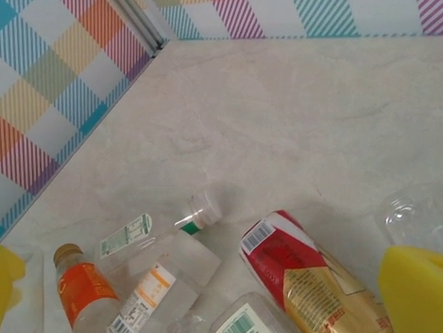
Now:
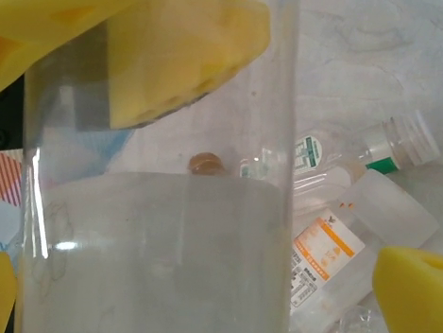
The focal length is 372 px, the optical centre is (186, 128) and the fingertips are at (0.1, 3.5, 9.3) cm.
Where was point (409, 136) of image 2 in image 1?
[201, 207]
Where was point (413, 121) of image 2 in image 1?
[203, 198]
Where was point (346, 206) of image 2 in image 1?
[165, 256]
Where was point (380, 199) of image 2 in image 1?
[183, 247]
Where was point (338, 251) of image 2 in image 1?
[160, 286]
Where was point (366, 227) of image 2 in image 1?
[178, 267]
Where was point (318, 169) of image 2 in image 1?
[150, 235]
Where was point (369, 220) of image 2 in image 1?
[180, 263]
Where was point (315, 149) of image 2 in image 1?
[148, 222]
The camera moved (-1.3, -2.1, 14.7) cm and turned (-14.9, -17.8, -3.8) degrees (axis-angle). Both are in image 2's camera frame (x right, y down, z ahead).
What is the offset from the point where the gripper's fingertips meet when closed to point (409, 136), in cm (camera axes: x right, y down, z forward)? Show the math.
Same point in image 1: (201, 207)
Lens distortion: small
Without the rotation = (201, 207) rotated by (14.9, 17.8, 3.8) degrees = (319, 115)
Disparity in x = 319 - 409 = -90 px
Pixels from centre = 319 - 186 = 133 px
Depth = (focal length × move right - pixels from centre × move ahead) / disparity = (372 × (-1.3) - 133 × 14.7) / (-90) = (-483.6 - 1955.1) / (-90) = -2438.7 / (-90) = 27.1 cm
Right of the camera ≈ 16.4 cm
Down from the camera ≈ 0.6 cm
Offset = (right, down, depth) - fingertips = (16.4, 0.6, 27.1) - (0.1, 3.5, 9.3) = (16.3, -2.9, 17.8) cm
Between the fingers? no
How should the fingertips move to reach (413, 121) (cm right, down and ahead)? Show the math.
Same point in image 1: (203, 198)
Lens distortion: small
Without the rotation = (203, 198) rotated by (14.9, 17.8, 3.8) degrees = (322, 106)
Disparity in x = 322 - 413 = -91 px
Pixels from centre = 322 - 186 = 136 px
Depth = (focal length × move right - pixels from centre × move ahead) / disparity = (372 × (-1.3) - 136 × 14.7) / (-91) = (-483.6 - 1999.2) / (-91) = -2482.8 / (-91) = 27.3 cm
Right of the camera = (x - centre x) × depth / focal length = (413 - 186) × 27.3 / 372 = 16.7 cm
Down from the camera = (y - centre y) × depth / focal length = (121 - 128) × 27.3 / 372 = -0.5 cm
Offset = (right, down, depth) - fingertips = (16.7, -0.5, 27.3) - (0.1, 3.5, 9.3) = (16.6, -4.0, 18.0) cm
Between the fingers? no
